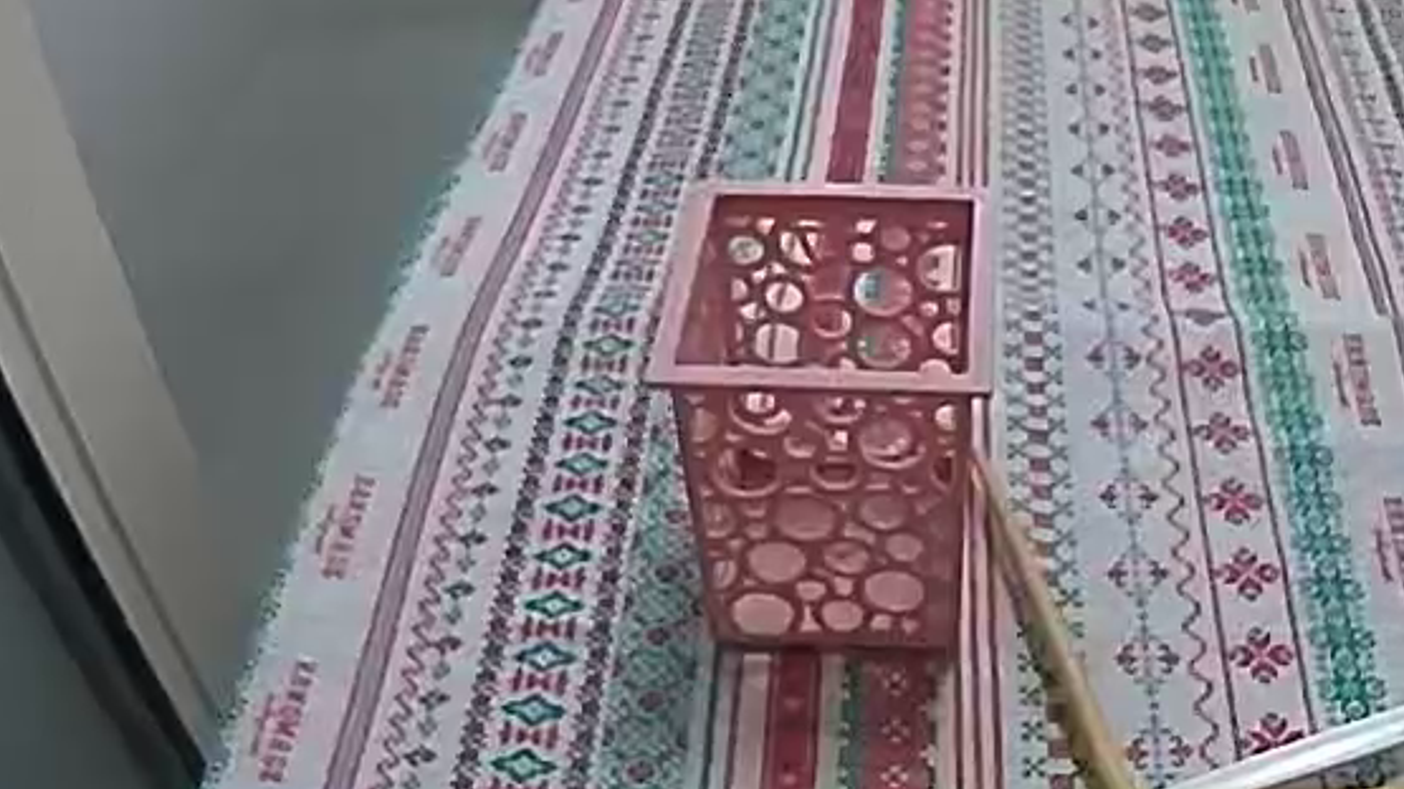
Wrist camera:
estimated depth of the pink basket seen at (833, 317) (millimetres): 415
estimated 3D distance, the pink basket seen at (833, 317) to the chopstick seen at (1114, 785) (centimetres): 14.5
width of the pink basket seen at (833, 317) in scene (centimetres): 6.8
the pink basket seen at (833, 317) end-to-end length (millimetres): 120
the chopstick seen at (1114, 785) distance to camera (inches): 14.8
